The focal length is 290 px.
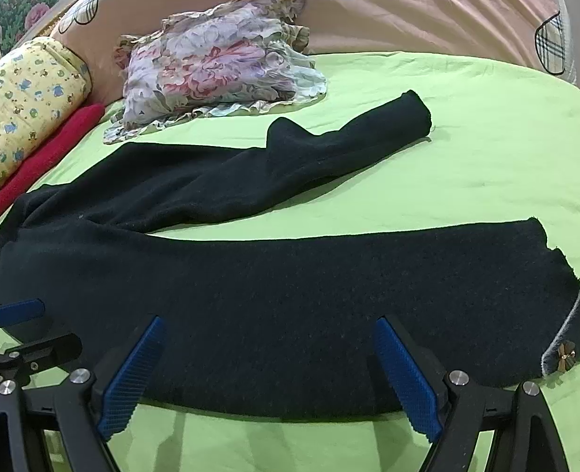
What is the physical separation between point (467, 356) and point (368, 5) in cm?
57.1

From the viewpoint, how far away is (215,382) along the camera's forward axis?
13.4cm

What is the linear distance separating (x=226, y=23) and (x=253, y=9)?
2.17 inches

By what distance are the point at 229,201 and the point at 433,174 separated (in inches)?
7.39

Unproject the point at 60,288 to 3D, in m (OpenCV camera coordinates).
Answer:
(-0.204, 0.047, 0.195)

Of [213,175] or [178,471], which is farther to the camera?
[213,175]

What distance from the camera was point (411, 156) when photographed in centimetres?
26.3

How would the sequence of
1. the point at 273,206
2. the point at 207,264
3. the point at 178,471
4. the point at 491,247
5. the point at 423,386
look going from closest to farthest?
the point at 423,386 < the point at 178,471 < the point at 491,247 < the point at 207,264 < the point at 273,206

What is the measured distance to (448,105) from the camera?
0.33m

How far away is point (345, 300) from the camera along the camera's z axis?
154mm

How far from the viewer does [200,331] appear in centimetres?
16.0

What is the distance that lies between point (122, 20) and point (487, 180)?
0.75 m

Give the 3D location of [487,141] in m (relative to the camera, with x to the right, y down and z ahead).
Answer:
(0.224, -0.105, 0.257)

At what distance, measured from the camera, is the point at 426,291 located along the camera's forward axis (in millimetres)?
144

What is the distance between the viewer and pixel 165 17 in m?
0.44

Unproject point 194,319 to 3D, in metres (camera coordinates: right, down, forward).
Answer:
(-0.059, 0.052, 0.167)

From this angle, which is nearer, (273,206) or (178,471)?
(178,471)

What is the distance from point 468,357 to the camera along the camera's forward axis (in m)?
0.11

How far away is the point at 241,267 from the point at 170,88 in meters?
0.42

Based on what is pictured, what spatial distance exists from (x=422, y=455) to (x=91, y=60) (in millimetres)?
907

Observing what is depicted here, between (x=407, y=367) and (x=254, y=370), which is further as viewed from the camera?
(x=254, y=370)

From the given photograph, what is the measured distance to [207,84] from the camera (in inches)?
16.80

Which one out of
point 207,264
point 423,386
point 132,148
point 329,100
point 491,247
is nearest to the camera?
point 423,386
